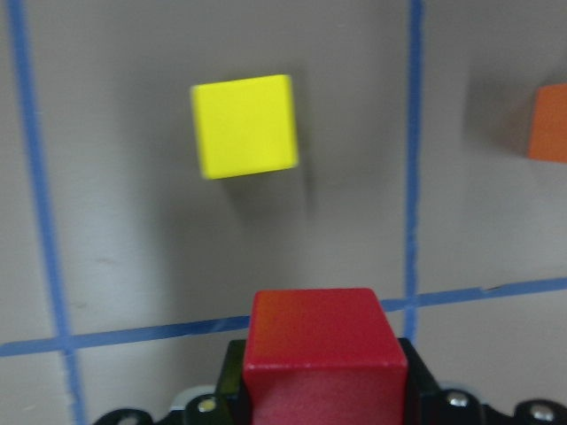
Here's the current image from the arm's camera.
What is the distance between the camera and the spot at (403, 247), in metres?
0.31

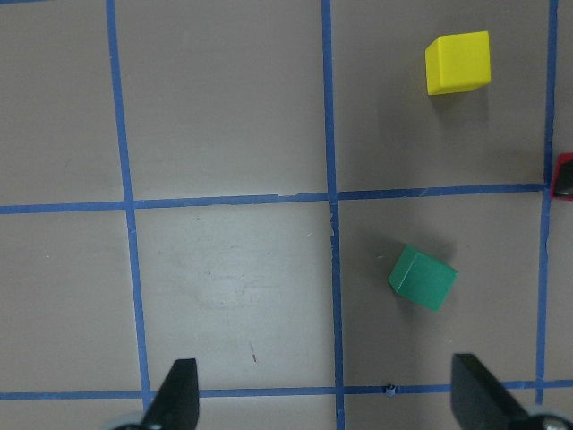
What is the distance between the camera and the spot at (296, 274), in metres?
0.50

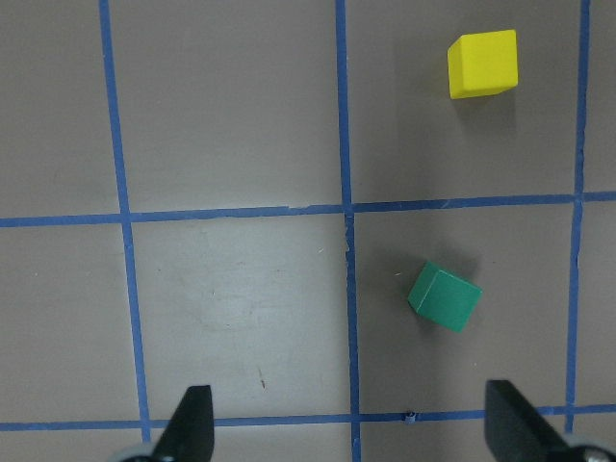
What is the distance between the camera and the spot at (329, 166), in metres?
0.47

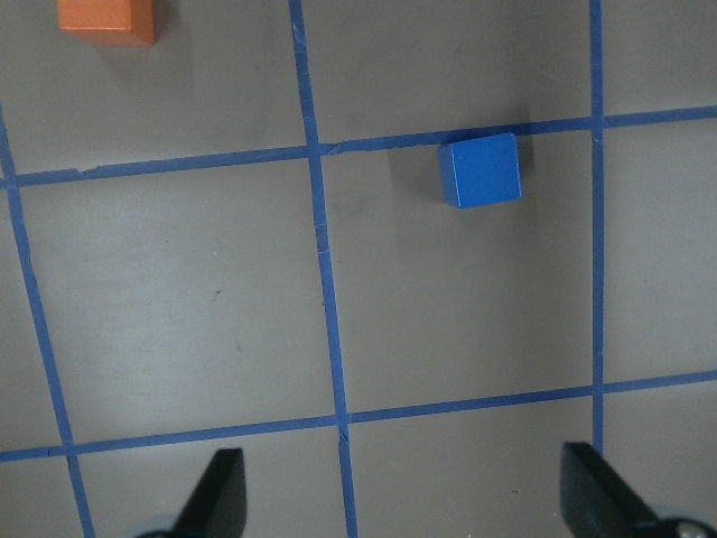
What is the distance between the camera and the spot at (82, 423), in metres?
0.46

